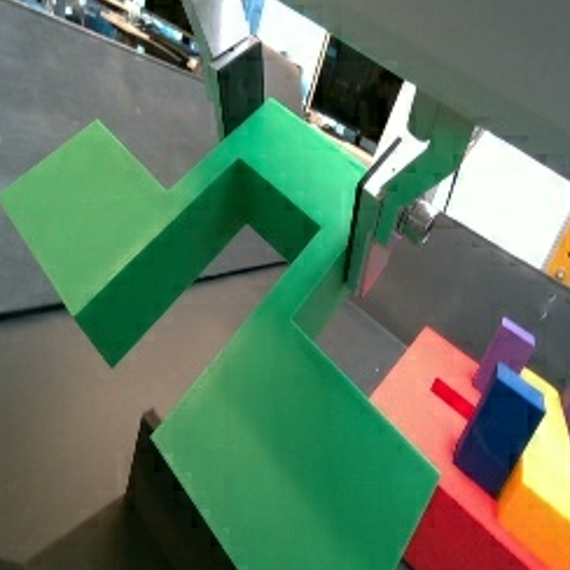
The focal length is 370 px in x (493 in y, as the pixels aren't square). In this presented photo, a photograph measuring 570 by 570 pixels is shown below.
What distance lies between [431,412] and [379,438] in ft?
0.733

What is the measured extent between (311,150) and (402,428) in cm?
17.9

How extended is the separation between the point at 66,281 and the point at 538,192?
23.66 inches

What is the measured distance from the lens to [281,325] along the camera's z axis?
111 mm

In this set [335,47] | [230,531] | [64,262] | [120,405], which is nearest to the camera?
[230,531]

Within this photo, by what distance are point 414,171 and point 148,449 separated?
0.156 meters

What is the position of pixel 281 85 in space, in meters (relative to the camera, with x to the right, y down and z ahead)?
(-0.015, -0.613, 1.484)

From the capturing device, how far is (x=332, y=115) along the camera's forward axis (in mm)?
2413

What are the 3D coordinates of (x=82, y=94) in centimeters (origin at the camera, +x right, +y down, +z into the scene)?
(-19.4, -13.7, 34.2)

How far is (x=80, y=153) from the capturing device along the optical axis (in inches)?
5.79

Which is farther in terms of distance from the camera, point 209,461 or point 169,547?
point 169,547

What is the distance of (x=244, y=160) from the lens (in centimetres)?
14.3

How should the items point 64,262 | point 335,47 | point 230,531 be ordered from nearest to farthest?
point 230,531
point 64,262
point 335,47

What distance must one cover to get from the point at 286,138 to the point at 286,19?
9.831 feet

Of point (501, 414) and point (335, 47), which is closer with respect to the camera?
point (501, 414)

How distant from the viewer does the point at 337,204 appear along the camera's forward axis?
13.2 centimetres

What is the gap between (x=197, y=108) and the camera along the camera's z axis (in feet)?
1.557

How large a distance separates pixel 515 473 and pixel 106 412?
0.873ft

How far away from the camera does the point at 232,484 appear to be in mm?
92

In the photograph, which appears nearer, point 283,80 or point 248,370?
point 248,370

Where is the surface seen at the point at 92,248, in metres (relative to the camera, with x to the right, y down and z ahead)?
(-0.068, -0.010, 0.126)

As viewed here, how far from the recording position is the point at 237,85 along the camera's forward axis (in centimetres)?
14.5

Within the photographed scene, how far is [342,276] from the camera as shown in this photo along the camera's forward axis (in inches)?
5.18
